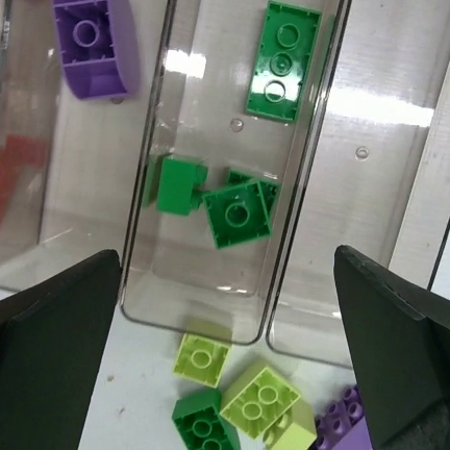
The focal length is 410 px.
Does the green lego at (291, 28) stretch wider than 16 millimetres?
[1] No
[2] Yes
[2] Yes
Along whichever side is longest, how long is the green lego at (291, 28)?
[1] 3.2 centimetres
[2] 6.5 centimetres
[2] 6.5 centimetres
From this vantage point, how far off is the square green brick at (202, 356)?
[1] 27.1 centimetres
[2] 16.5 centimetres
[1] 27.1 centimetres
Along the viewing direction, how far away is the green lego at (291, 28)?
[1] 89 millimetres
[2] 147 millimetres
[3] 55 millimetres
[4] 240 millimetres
[4] 240 millimetres
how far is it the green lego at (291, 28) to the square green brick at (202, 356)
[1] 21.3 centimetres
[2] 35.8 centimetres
[1] 21.3 centimetres
